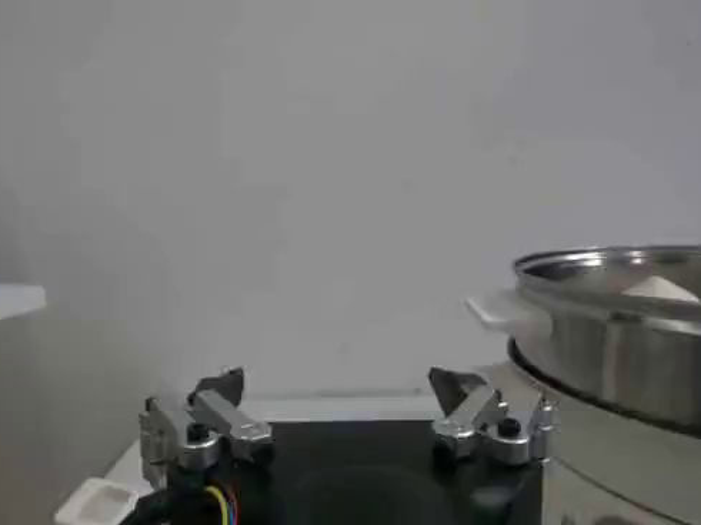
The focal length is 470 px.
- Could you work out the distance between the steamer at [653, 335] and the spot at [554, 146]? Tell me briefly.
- 44.1cm or so.
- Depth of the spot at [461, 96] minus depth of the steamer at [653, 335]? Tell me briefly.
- Just about 36.7cm.
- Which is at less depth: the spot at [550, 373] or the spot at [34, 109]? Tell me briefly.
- The spot at [550, 373], by the look of it.
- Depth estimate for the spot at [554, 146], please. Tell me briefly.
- Roughly 65.4cm.
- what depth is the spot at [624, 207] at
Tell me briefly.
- The depth is 67.0cm.
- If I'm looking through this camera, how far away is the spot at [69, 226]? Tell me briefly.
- 66.1cm.
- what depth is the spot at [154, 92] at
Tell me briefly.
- About 63.0cm.
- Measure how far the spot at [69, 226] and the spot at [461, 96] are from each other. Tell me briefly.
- They're about 58.5cm apart.
